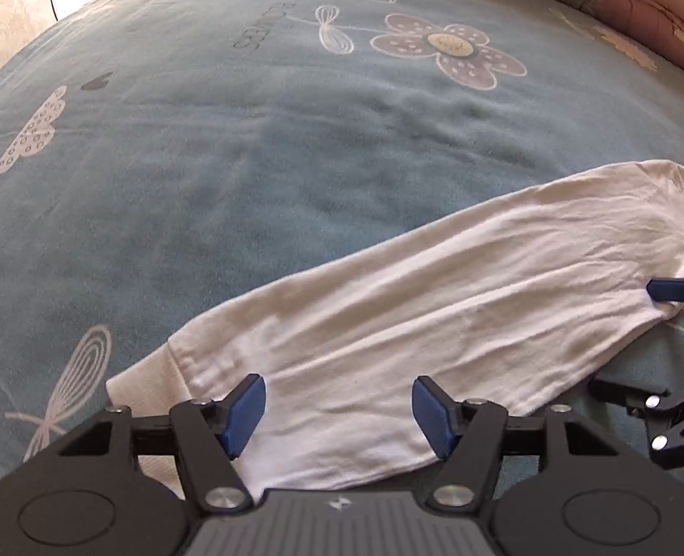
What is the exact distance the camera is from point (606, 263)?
8.84 inches

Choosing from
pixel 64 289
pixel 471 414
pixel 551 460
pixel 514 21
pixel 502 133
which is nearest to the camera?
pixel 551 460

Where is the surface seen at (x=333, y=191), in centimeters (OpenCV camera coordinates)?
(-0.6, -5.6, 24.7)

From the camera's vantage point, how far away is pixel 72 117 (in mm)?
294

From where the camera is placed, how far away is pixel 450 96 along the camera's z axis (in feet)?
1.021

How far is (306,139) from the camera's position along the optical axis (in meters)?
0.270

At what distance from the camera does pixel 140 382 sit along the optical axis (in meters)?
0.172

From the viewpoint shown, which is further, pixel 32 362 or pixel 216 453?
pixel 32 362

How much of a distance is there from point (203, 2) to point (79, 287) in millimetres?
455

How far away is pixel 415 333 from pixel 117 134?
0.284 meters

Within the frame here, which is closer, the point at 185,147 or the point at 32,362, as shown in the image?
the point at 32,362

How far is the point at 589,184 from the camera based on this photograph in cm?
25.8

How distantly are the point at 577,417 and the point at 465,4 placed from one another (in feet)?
1.949

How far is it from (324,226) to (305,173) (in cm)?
4.6

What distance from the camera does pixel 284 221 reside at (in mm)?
232

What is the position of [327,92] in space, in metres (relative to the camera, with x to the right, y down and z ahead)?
(-0.012, -0.156, 0.299)

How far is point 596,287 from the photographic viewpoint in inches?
8.46

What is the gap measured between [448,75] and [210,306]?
304 mm

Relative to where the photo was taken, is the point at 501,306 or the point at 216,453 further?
the point at 501,306

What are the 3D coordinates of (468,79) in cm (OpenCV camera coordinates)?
(12.4, -19.6, 33.2)

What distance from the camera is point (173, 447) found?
8.6 centimetres

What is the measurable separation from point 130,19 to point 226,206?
456 mm

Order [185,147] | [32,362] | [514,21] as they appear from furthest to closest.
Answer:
[514,21]
[185,147]
[32,362]
